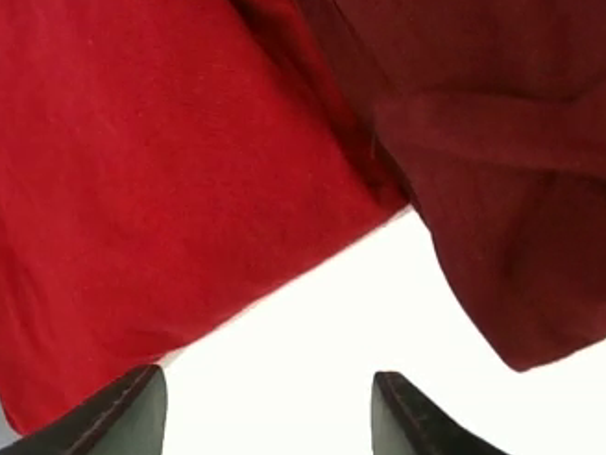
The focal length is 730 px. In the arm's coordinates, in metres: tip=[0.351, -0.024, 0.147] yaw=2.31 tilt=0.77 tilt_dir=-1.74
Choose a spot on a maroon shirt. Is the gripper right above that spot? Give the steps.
Maroon shirt: pixel (597, 65)
Spot straight below the gripper: (445, 268)
Error right in the image ≈ 0.037 m
Error up in the image ≈ 0.065 m
Image right, in the arm's axes = (cos(yaw), sin(yaw)) = (cos(2.31), sin(2.31)) = (-0.674, 0.739)
Image up, in the arm's axes = (-sin(yaw), cos(yaw)) = (-0.739, -0.674)
Move = error right · image right + error up · image up = 0.037 · (-0.674, 0.739) + 0.065 · (-0.739, -0.674) = (-0.073, -0.016) m
New position = tip + move = (0.351, -0.024) + (-0.073, -0.016) = (0.278, -0.040) m
Distance to move = √((-0.073)² + (-0.016)²) = 0.075 m
Lined up (within 0.02 m)? 0.075 ≥ 0.02, so no
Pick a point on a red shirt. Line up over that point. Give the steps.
Red shirt: pixel (80, 158)
Spot straight below the gripper: (445, 268)
Error right in the image ≈ -0.150 m
Error up in the image ≈ 0.028 m
Image right, in the arm's axes = (cos(yaw), sin(yaw)) = (cos(2.31), sin(2.31)) = (-0.674, 0.739)
Image up, in the arm's axes = (-sin(yaw), cos(yaw)) = (-0.739, -0.674)
Move = error right · image right + error up · image up = -0.150 · (-0.674, 0.739) + 0.028 · (-0.739, -0.674) = (0.080, -0.130) m
New position = tip + move = (0.351, -0.024) + (0.080, -0.130) = (0.431, -0.154) m
Distance to move = √(0.080² + (-0.130)²) = 0.153 m
Lined up before moving (within 0.02 m)? 0.153 ≥ 0.02, so no
